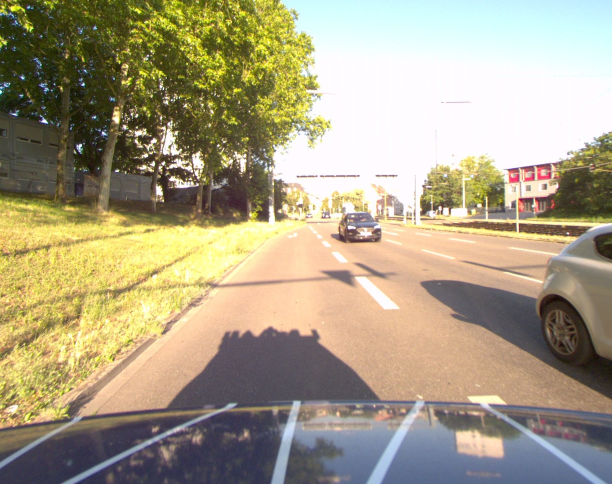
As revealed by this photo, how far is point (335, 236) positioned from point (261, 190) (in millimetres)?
13025

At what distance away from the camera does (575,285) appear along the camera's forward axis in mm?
3582

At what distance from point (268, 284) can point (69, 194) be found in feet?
92.6

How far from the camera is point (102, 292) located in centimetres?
742

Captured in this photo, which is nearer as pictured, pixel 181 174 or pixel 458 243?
pixel 458 243

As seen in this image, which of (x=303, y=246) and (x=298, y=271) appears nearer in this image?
(x=298, y=271)

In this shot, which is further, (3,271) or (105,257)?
(105,257)

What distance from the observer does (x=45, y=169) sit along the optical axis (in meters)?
27.6

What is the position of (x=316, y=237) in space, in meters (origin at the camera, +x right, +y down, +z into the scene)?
(0.69, -0.34, 25.06)

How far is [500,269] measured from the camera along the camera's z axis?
414 inches

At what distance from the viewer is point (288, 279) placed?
9618 millimetres

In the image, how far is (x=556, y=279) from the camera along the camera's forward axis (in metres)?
3.88

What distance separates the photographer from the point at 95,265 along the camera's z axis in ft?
30.6

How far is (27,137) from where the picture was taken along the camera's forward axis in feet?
86.0

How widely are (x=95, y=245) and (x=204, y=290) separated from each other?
620 centimetres

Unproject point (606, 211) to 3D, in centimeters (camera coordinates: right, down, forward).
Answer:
(3973, -407, 4914)

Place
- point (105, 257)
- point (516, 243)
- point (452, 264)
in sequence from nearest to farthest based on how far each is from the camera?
point (105, 257)
point (452, 264)
point (516, 243)

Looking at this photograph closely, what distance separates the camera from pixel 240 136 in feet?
75.4

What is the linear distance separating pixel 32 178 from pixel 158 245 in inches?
784

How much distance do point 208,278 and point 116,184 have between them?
100 feet

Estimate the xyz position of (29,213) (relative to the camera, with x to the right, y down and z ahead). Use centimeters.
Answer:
(-1041, -109, 1334)

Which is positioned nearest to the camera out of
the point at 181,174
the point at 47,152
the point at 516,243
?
the point at 516,243

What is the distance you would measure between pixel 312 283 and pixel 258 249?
885cm
